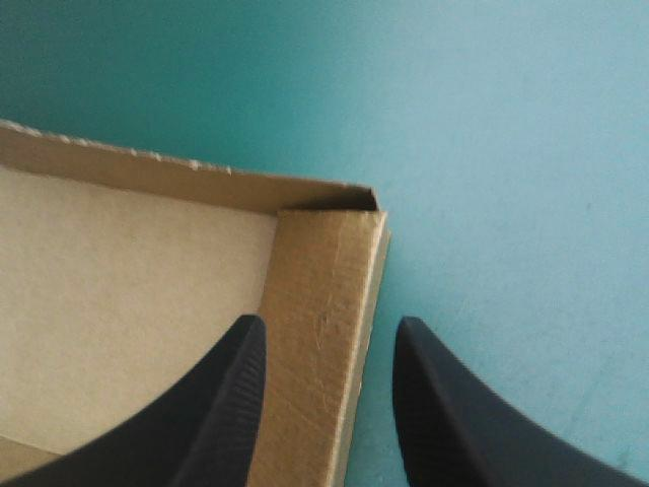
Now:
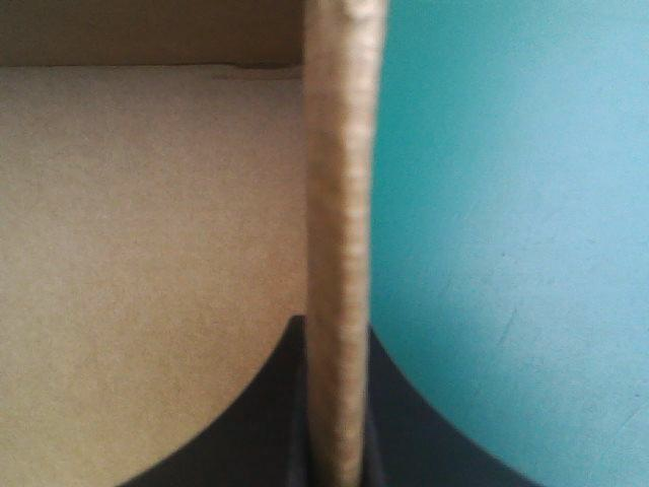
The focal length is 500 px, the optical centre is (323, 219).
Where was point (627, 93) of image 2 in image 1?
[413, 22]
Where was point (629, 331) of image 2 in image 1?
[422, 270]
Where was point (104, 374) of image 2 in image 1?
out of view
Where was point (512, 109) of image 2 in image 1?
[303, 43]
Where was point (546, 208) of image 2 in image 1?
[342, 152]
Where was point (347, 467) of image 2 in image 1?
moved
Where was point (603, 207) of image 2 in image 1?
[395, 147]
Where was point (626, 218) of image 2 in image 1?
[416, 156]
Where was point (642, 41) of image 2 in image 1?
out of view
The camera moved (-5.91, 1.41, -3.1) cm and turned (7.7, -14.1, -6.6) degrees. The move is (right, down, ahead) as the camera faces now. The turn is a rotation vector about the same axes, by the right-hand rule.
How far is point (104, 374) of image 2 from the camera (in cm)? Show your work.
Match in image 1: out of view, so can't triangulate
Depth ≈ 20.9 cm
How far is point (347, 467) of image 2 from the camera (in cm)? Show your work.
Match in image 1: it moved, so can't triangulate
Depth ≈ 8.0 cm
